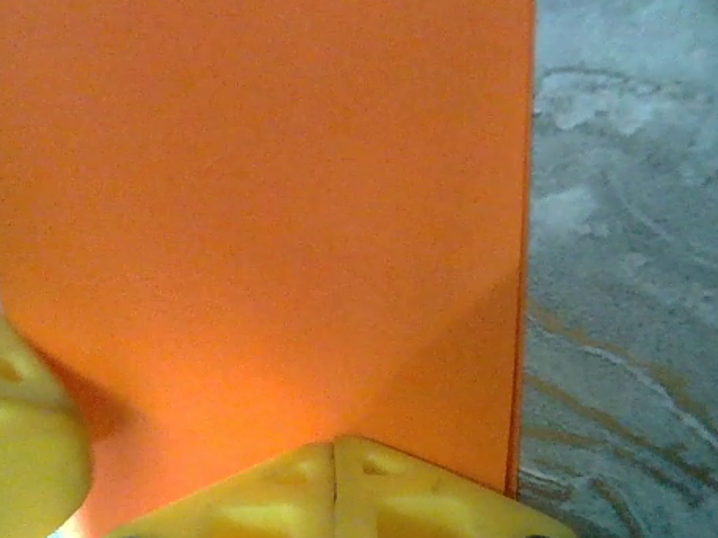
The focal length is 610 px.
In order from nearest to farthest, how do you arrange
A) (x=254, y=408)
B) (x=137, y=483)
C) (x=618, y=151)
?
(x=618, y=151)
(x=254, y=408)
(x=137, y=483)

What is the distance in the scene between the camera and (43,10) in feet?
0.352

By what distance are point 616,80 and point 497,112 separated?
12 millimetres

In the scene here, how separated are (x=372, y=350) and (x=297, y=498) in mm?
21

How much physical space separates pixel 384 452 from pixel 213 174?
47mm

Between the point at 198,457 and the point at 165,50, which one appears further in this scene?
the point at 198,457

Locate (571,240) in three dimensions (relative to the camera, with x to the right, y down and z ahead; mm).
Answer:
(22, -3, 64)

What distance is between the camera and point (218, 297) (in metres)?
0.098

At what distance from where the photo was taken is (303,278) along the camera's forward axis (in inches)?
3.37

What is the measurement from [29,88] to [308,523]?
0.103 meters

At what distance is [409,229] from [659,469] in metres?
0.037

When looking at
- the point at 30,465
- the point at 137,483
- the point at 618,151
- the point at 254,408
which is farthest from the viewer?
the point at 137,483

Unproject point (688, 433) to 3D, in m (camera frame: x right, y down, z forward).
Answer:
(0.033, 0.016, 0.063)

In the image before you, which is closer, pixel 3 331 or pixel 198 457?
pixel 3 331

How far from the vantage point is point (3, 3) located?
0.116m

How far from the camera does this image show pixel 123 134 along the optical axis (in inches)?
3.98

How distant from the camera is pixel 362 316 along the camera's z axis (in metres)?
0.082

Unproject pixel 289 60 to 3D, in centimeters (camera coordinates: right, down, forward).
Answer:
(-0.9, -2.6, 7.5)

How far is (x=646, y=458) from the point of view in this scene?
0.066 meters

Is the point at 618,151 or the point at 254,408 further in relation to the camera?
the point at 254,408

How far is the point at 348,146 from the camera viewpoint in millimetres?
74

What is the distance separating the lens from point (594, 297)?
0.064 m
